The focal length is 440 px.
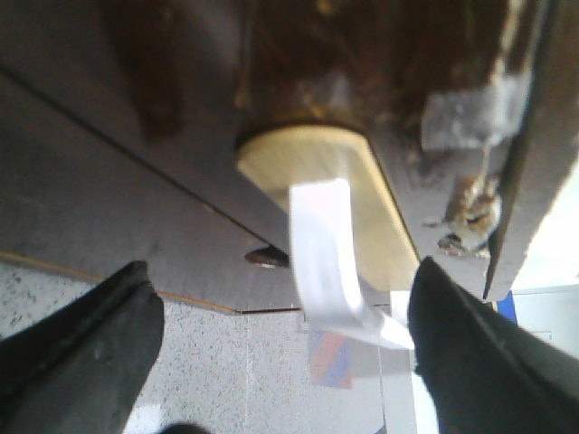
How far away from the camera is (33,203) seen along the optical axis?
0.417ft

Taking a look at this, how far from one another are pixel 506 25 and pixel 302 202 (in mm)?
56

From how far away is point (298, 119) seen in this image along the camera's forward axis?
87 millimetres

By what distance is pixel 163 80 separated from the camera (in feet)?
0.250

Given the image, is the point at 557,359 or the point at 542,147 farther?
the point at 542,147

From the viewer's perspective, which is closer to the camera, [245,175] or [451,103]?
[451,103]

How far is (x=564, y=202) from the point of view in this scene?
151 millimetres

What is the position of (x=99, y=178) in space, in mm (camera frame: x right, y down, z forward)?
(-48, -5, 113)

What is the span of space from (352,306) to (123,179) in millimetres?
65

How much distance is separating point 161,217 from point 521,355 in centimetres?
10.5

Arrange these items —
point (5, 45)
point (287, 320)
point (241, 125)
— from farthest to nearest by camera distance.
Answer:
1. point (287, 320)
2. point (241, 125)
3. point (5, 45)

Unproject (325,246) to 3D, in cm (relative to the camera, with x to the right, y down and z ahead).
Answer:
(0.8, 1.1, 10.1)

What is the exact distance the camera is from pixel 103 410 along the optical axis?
0.085 m

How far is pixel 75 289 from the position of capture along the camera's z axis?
0.225 m

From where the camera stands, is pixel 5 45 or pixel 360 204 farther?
pixel 360 204

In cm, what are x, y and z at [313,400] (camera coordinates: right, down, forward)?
(2.8, 24.2, 53.0)

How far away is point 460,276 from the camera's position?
0.230 meters

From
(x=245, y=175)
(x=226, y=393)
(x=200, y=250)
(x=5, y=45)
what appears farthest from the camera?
(x=226, y=393)

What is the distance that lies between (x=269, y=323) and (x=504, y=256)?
29.6 cm

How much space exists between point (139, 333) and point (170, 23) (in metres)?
0.066

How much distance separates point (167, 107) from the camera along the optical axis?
0.273 feet

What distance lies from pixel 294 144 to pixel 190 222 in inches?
2.61

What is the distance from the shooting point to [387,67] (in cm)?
7.3
